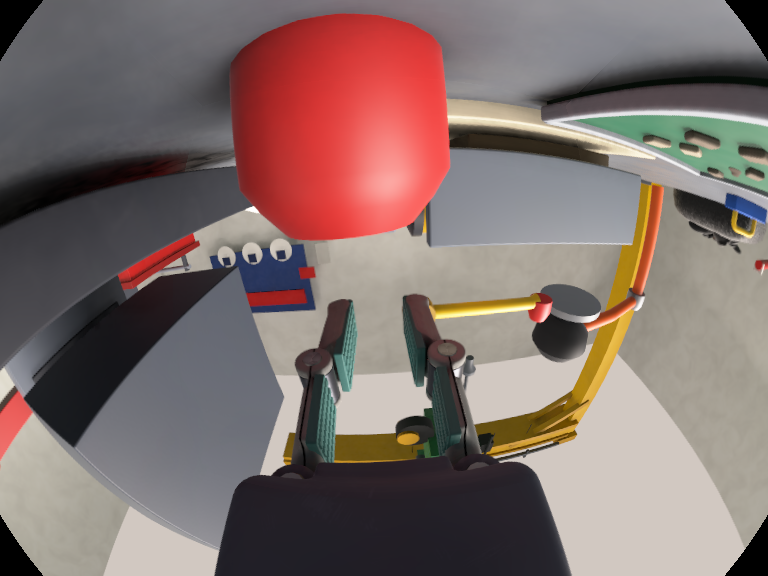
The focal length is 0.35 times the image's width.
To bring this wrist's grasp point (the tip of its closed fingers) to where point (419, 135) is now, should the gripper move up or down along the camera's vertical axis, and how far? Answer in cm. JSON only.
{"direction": "up", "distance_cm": 6.3}

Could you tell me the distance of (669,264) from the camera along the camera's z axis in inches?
105.39

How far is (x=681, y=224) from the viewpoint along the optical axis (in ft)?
7.527

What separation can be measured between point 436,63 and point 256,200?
70 mm

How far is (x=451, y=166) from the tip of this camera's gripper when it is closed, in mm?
119

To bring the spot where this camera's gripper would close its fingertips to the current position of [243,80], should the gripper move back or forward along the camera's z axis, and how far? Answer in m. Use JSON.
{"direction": "back", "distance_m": 0.082}

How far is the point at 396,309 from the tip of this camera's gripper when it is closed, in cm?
391.4

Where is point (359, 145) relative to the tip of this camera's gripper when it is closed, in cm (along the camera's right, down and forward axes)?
(-0.4, -5.6, -7.6)

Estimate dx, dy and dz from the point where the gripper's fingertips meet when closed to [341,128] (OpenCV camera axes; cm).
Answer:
(-0.8, -6.0, -7.9)

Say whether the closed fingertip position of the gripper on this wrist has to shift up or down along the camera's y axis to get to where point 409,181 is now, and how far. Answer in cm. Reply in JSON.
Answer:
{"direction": "up", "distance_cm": 5.1}

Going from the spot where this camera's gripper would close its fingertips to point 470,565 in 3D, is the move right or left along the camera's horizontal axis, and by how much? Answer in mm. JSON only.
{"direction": "right", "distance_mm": 17}

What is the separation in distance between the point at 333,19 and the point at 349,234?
0.207ft

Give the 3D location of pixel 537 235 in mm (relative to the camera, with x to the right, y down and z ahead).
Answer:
(121, -41, 186)

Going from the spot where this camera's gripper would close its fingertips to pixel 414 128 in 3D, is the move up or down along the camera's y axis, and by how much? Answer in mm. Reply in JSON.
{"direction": "up", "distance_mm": 64}

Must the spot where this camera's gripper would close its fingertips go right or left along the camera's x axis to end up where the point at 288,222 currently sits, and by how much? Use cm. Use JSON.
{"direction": "left", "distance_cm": 2.7}

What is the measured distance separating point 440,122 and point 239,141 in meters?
0.061

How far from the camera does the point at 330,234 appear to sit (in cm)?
7.9

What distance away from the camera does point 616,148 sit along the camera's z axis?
0.152 metres

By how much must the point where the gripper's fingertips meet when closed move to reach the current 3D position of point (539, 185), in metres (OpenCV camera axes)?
(0.119, -0.099, 0.034)

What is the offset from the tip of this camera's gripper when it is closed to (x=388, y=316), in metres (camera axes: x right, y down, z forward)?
(0.071, 0.412, 3.950)
